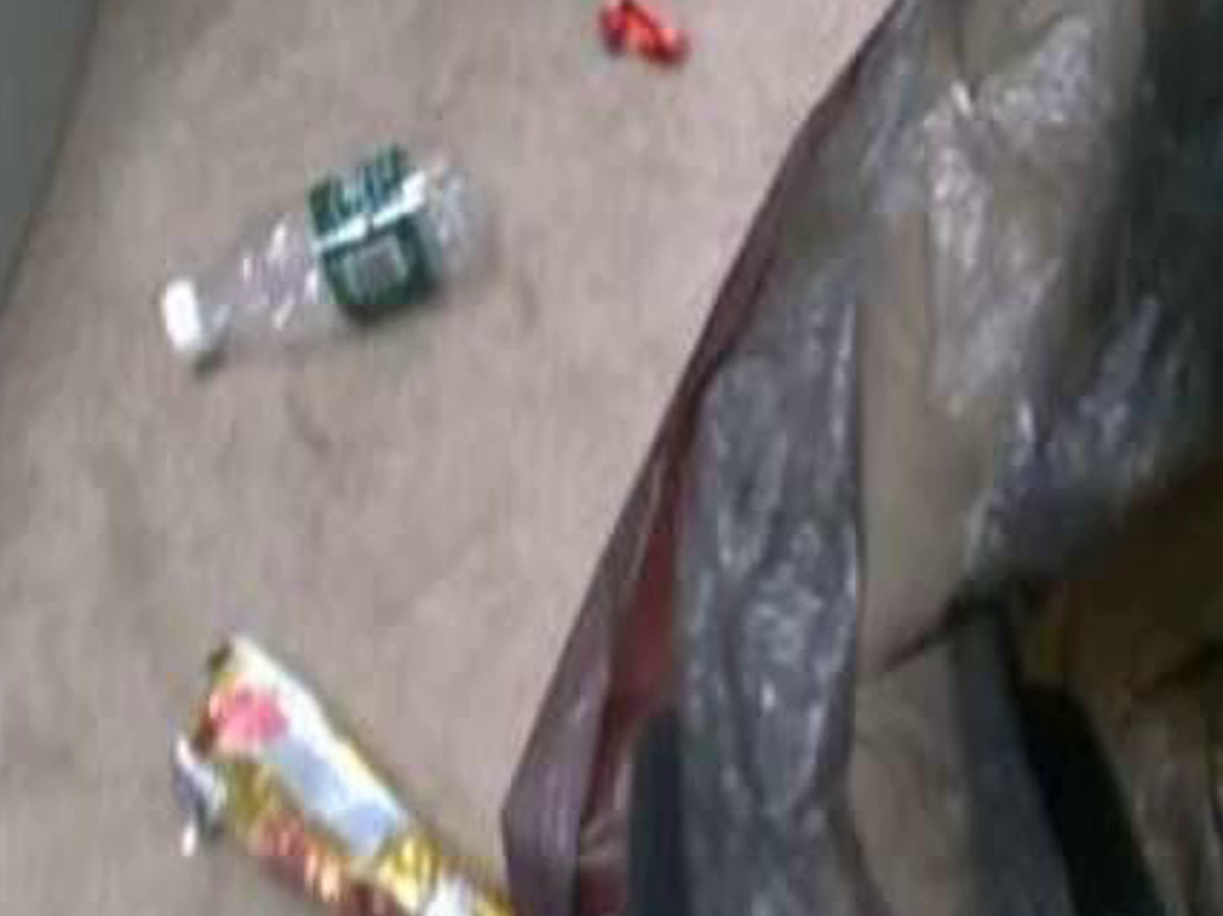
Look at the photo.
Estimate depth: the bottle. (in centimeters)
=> 82.6 cm
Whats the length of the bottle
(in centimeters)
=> 18.8 cm
